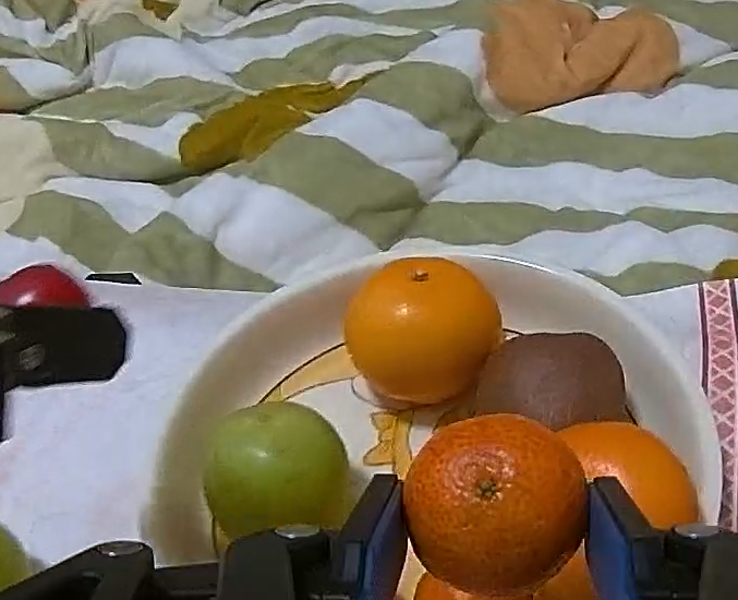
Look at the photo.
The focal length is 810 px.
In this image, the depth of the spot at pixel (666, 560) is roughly 9.8 centimetres.
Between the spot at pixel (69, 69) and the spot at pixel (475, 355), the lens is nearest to the spot at pixel (475, 355).
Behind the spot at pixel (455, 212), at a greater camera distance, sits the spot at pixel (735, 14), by 13.0 centimetres.
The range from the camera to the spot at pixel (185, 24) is 104.9 centimetres.
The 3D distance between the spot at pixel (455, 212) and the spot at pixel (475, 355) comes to 42.4 centimetres.
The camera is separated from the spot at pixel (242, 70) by 92.1 centimetres.
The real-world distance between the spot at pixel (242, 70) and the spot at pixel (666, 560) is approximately 89.7 centimetres.
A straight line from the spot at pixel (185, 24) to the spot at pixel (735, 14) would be 70.6 centimetres long.
